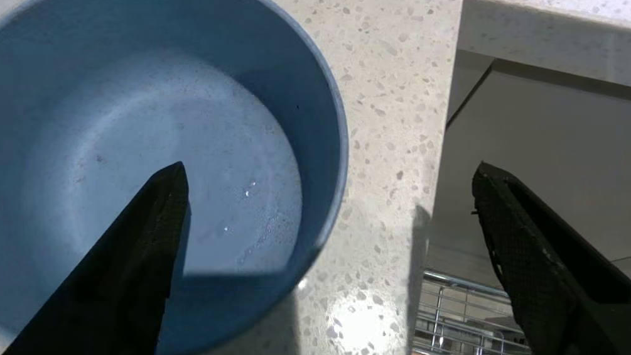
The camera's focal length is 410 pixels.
farther from lens, the surface at (242, 27) or the surface at (280, 131) ... the surface at (280, 131)
the pale-blue bowl at (81, 120) z-depth ... 16.2cm
farther from camera (the surface at (400, 197) vs the surface at (426, 38)) ... the surface at (426, 38)
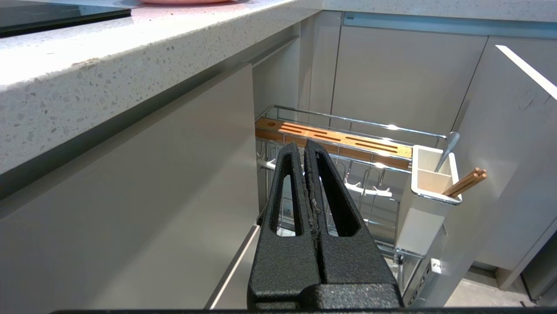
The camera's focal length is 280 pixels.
farther from lens, the rack at (348, 139) or the surface at (344, 103) ... the surface at (344, 103)
the surface at (220, 22) z-depth ... 28.5cm
farther from camera (the surface at (340, 109) vs the surface at (379, 46)) ... the surface at (340, 109)
